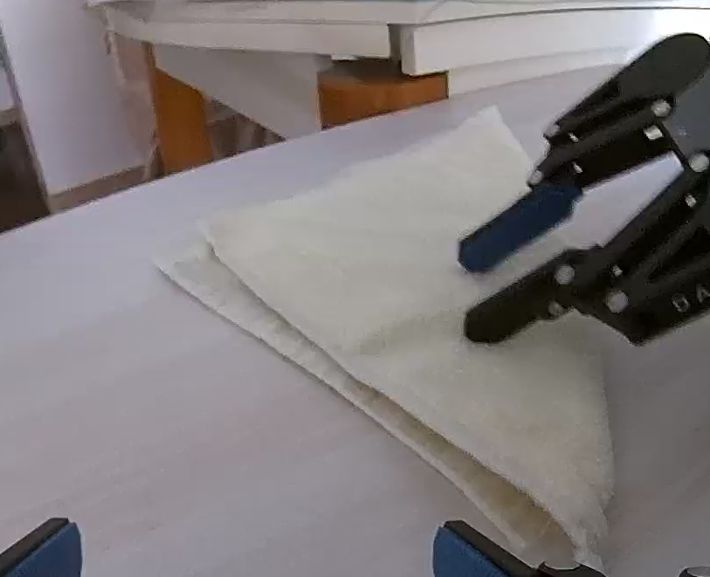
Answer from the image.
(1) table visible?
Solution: Yes.
